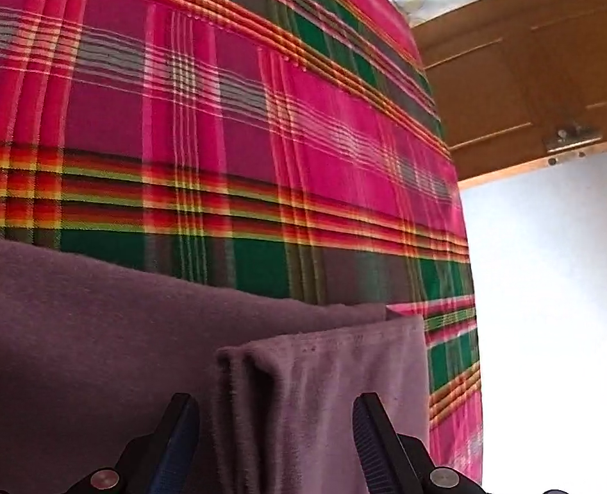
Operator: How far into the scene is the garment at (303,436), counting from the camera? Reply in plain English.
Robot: 0.133 m, roughly.
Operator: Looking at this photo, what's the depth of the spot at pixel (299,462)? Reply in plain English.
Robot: About 0.129 m.
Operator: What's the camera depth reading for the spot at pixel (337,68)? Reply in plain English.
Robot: Roughly 0.298 m.
